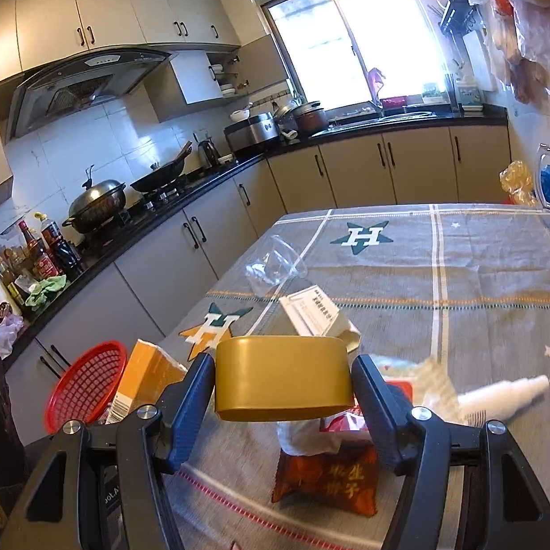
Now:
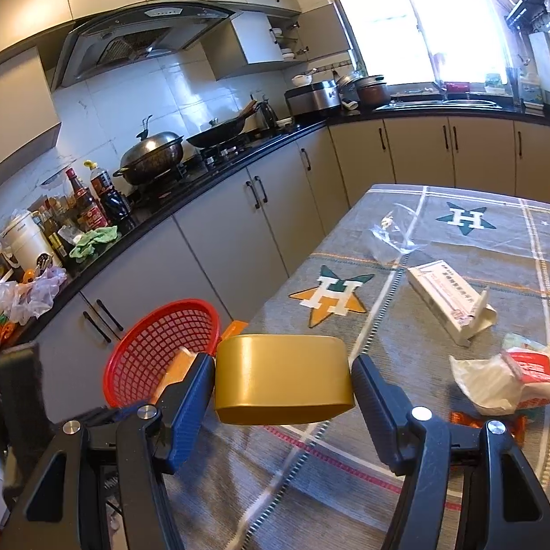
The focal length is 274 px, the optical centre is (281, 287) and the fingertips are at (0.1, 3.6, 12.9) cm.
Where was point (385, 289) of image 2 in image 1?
[258, 320]
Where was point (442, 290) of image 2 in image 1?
[307, 316]
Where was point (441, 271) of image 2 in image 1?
[312, 297]
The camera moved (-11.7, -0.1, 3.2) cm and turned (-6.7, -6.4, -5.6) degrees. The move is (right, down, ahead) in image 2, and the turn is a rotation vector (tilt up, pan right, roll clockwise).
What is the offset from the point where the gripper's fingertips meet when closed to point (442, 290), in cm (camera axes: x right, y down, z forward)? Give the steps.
In image 1: (307, 316)
Lens distortion: too large to triangulate
Depth ~ 26.2 cm
Right of the camera ~ 17.6 cm
Down from the camera ~ 0.4 cm
Offset = (right, down, depth) - fingertips = (17.6, 0.4, 26.2) - (0.1, 3.6, 12.9) = (17.5, -3.2, 13.3) cm
Between the fingers? no
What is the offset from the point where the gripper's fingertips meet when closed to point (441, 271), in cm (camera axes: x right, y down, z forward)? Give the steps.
In image 1: (312, 297)
Lens distortion: too large to triangulate
Depth ~ 28.3 cm
Right of the camera ~ 18.9 cm
Down from the camera ~ -1.9 cm
Offset = (right, down, depth) - fingertips = (18.9, -1.9, 28.3) - (0.1, 3.6, 12.9) = (18.8, -5.5, 15.4) cm
Between the fingers? no
